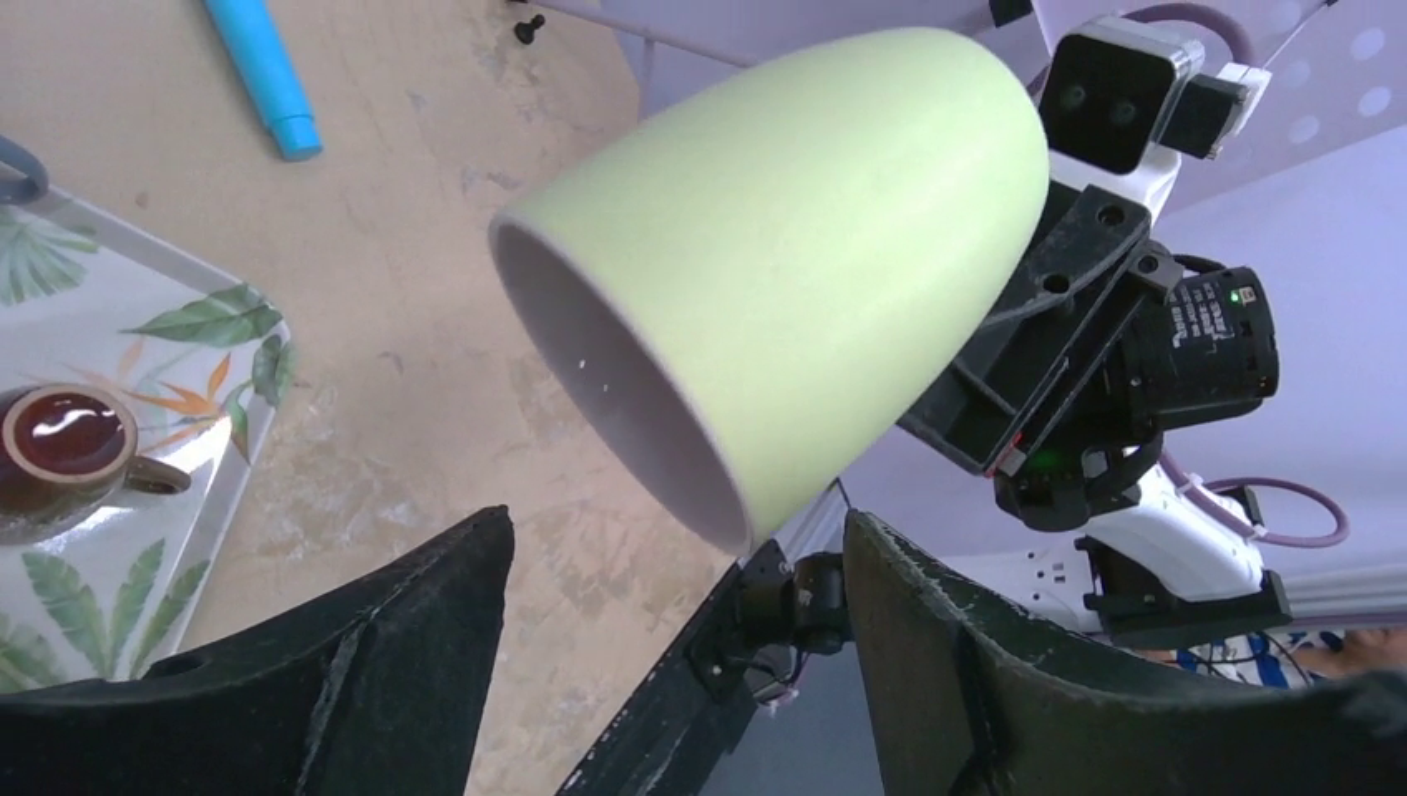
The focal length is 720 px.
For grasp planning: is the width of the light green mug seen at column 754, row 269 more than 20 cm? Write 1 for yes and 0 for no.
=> 0
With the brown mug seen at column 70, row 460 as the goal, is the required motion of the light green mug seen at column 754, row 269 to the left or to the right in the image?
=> Left.
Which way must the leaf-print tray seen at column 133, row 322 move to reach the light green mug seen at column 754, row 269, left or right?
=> Right.
